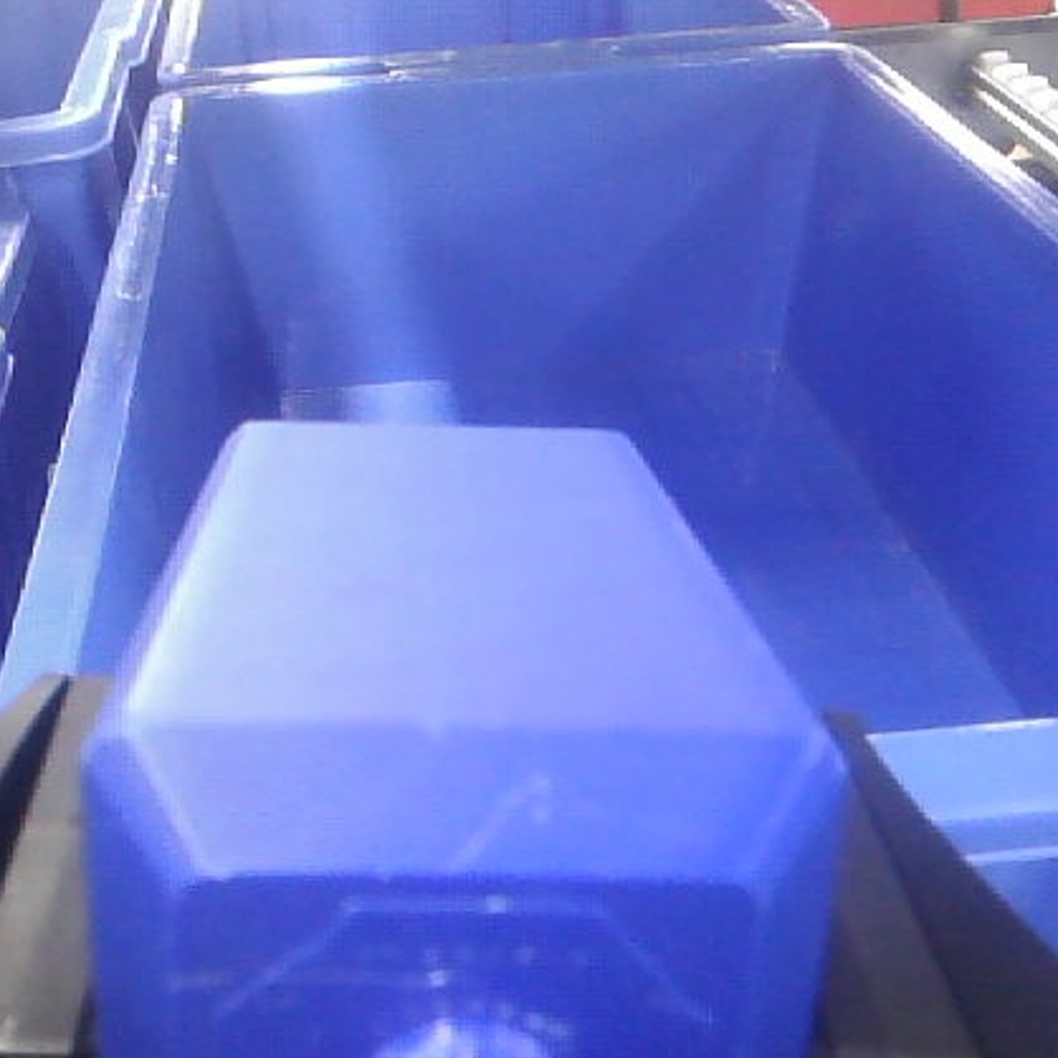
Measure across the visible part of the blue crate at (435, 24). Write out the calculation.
Actual size: about 35.2 cm
Edge pixels: (170, 24), (826, 24)
Apparent size = 826 - 170 = 656 px
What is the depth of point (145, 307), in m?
0.428
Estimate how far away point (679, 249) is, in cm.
67.0
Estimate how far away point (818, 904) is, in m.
0.073
